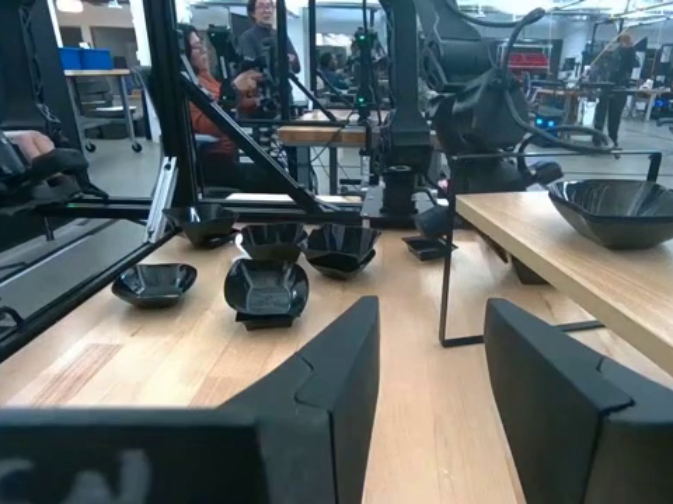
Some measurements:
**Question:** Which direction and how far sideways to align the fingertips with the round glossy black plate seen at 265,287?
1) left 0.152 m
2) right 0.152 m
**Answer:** 1

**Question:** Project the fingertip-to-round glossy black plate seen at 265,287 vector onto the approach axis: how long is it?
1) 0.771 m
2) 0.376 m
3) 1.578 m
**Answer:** 2

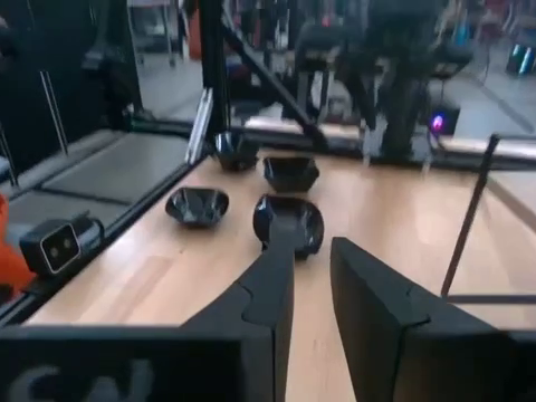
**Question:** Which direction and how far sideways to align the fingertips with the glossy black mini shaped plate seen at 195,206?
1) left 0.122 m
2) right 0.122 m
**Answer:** 1

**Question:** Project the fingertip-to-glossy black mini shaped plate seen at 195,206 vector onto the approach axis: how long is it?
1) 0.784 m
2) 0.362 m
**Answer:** 2

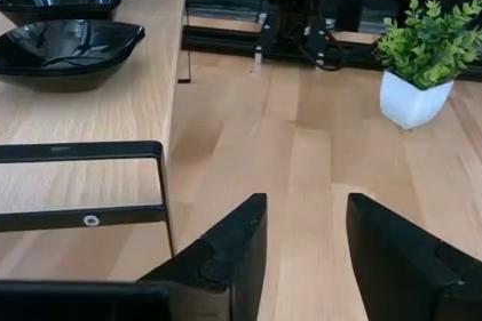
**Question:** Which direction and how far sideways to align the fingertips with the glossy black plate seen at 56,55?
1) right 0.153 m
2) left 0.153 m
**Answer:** 2

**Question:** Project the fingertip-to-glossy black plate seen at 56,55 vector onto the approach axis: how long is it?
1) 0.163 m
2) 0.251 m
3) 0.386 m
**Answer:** 1

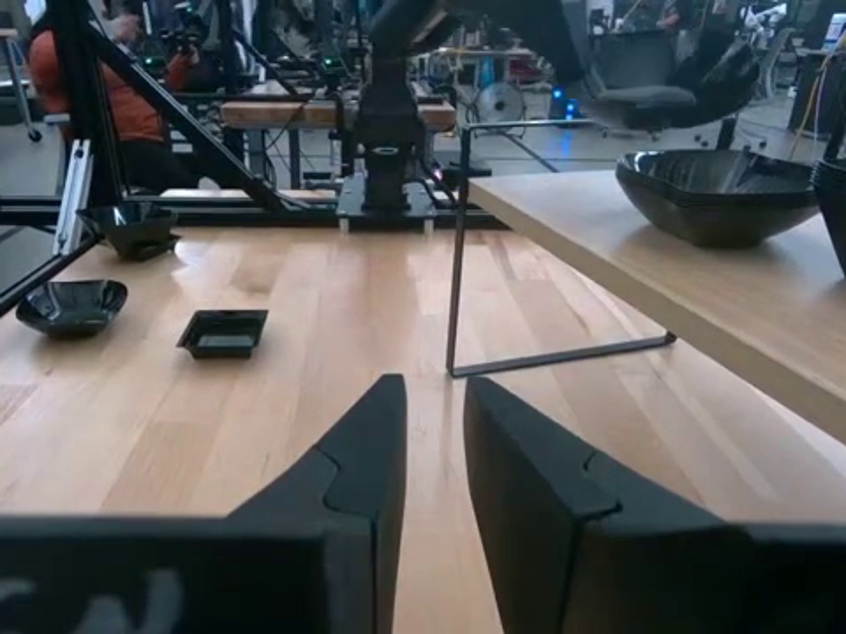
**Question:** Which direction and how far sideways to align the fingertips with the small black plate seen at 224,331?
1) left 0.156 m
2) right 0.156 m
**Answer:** 1

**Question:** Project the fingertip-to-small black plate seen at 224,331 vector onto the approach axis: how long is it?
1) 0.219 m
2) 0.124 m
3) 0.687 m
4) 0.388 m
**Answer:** 4

